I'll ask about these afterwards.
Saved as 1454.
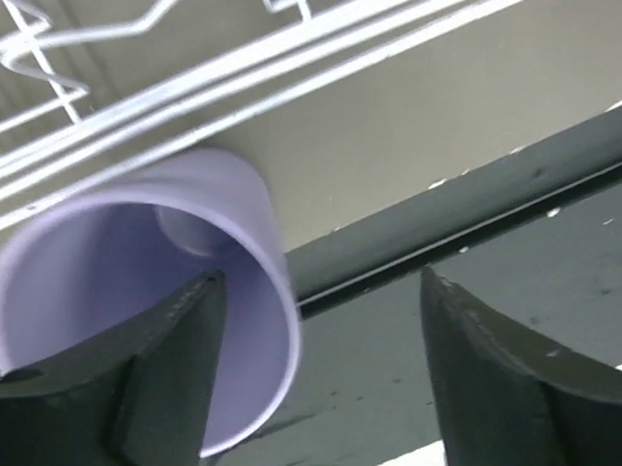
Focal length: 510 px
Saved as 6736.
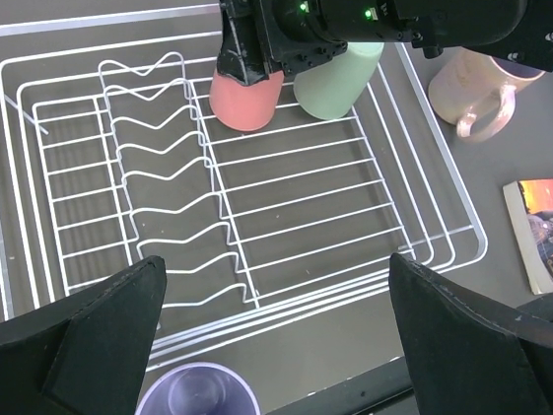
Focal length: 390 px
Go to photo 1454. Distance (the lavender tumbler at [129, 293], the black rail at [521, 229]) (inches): 8.1
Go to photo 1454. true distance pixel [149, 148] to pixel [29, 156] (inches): 2.3
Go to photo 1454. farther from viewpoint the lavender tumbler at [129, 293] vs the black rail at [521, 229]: black rail
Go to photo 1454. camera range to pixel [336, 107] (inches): 9.8
